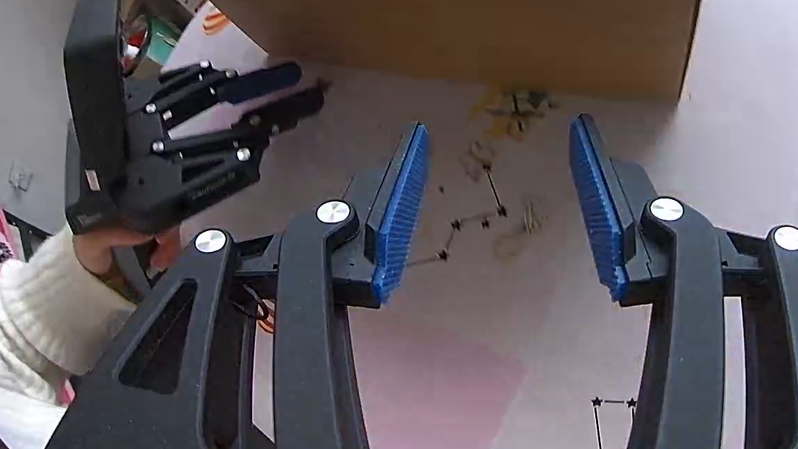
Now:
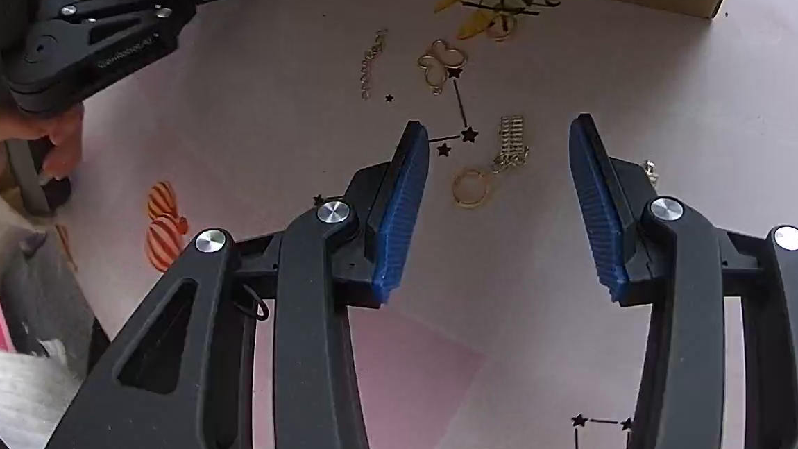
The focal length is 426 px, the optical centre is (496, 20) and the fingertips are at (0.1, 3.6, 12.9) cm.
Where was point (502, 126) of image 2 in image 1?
[525, 203]
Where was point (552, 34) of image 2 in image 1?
[556, 130]
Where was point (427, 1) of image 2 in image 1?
[460, 111]
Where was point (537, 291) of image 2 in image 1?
[562, 315]
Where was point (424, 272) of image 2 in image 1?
[473, 306]
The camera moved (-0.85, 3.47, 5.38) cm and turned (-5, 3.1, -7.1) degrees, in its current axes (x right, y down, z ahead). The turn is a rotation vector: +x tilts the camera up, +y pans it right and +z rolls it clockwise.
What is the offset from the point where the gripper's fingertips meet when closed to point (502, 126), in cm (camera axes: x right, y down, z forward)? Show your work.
Same point in image 1: (525, 203)
Lens distortion: too large to triangulate
Depth by eye ≈ 14.4 cm
Right of the camera = (x − centre x) × depth / focal length = (502 − 496) × 14.4 / 426 = 0.2 cm
Down from the camera = (y − centre y) × depth / focal length = (126 − 20) × 14.4 / 426 = 3.6 cm
Offset = (right, down, depth) − fingertips = (0.2, 3.6, 14.4) − (0.1, 3.6, 12.9) = (0.1, 0.0, 1.5) cm
Would the fingertips close on that exact spot? maybe
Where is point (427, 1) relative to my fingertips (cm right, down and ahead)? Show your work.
Same point in image 1: (460, 111)
Lens distortion: small
With the camera's turn undone = (460, 111) rotated by (5, -3.1, 7.1) degrees = (429, 67)
Shift in y = 67 − 1 = 66 px
Pixels from centre = 67 − 20 = 47 px
Depth = (focal length × move down − pixels from centre × move ahead) / shift = (426 × 3.47 − 47 × 5.38) / 66 = (1478.22 − 252.86) / 66 = 1225.36 / 66 = 18.6 cm
Right of the camera = (x − centre x) × depth / focal length = (427 − 496) × 18.6 / 426 = -3.0 cm
Down from the camera = (y − centre y) × depth / focal length = (1 − 20) × 18.6 / 426 = -0.8 cm
Offset = (right, down, depth) − fingertips = (-3.0, -0.8, 18.6) − (0.1, 3.6, 12.9) = (-3.1, -4.4, 5.7) cm
Would the fingertips close on that exact spot? no
